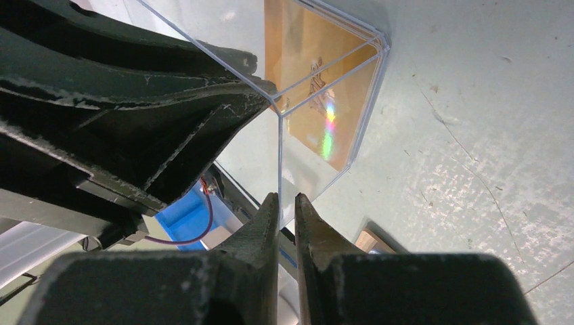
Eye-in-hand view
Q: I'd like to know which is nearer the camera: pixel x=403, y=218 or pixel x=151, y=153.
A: Pixel x=151, y=153
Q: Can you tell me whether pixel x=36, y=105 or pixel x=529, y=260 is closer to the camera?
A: Pixel x=36, y=105
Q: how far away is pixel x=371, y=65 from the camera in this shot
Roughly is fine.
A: 13 centimeters
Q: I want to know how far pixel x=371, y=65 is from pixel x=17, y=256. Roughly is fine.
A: 43 centimeters
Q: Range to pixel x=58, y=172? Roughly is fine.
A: 10 centimeters
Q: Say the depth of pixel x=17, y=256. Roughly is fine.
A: 33 centimeters
